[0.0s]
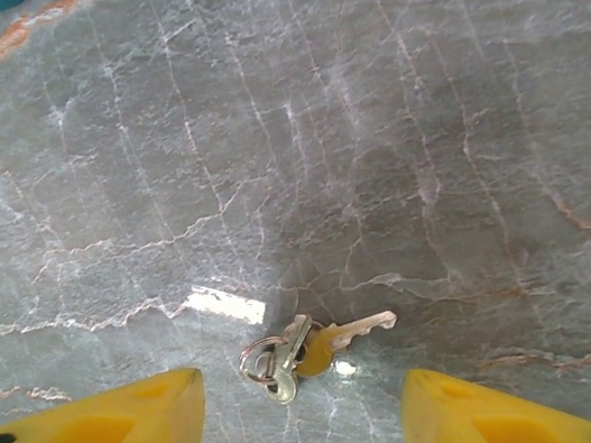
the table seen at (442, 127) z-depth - 9.1 centimetres
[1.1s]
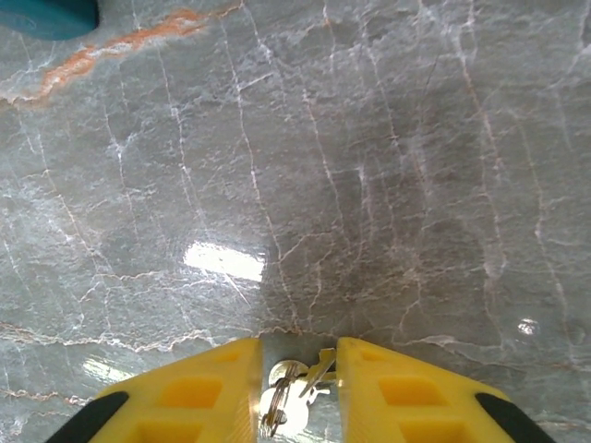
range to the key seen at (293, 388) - 9.8 centimetres
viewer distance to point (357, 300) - 9.1 centimetres
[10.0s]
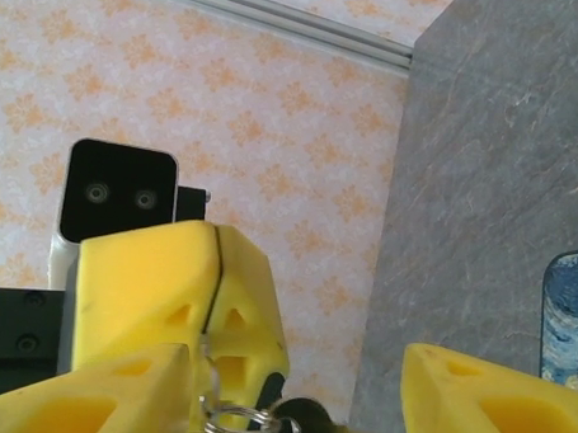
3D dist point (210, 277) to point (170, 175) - 10.8 centimetres
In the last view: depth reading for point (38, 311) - 16.0 centimetres
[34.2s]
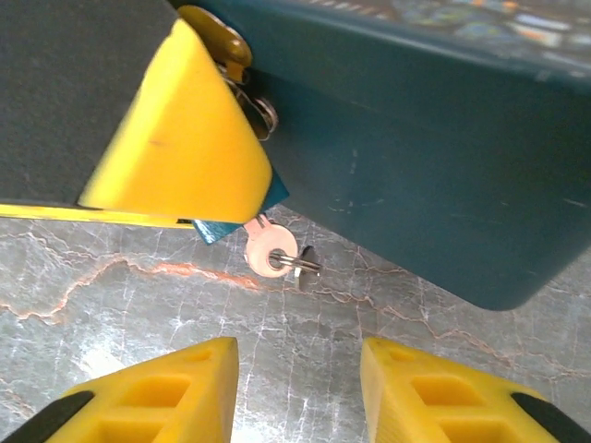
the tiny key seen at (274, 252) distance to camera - 9.3 centimetres
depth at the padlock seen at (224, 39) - 7.6 centimetres
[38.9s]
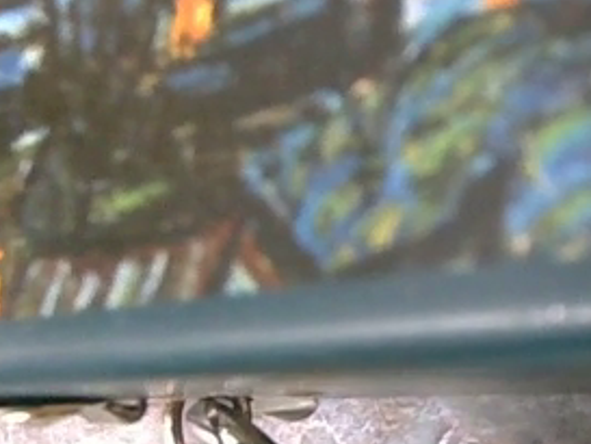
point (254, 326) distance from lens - 3.9 centimetres
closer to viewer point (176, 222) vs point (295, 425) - point (176, 222)
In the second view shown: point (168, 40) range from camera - 9.0 centimetres
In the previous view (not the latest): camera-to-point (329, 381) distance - 15.4 centimetres
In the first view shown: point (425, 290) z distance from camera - 9.8 centimetres
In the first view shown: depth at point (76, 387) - 14.0 centimetres
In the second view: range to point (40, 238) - 11.6 centimetres
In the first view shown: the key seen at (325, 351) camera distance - 10.6 centimetres
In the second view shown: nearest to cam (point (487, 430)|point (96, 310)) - point (487, 430)
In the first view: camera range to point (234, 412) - 12.2 centimetres
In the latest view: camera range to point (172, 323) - 4.1 centimetres
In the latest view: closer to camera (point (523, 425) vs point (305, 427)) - point (523, 425)
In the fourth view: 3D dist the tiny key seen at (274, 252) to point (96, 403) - 4.8 centimetres
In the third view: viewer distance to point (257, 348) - 11.6 centimetres
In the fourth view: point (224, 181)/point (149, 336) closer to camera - point (224, 181)
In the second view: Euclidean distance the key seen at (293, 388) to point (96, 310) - 6.8 centimetres
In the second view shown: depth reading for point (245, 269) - 9.7 centimetres
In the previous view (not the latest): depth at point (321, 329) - 16.0 centimetres
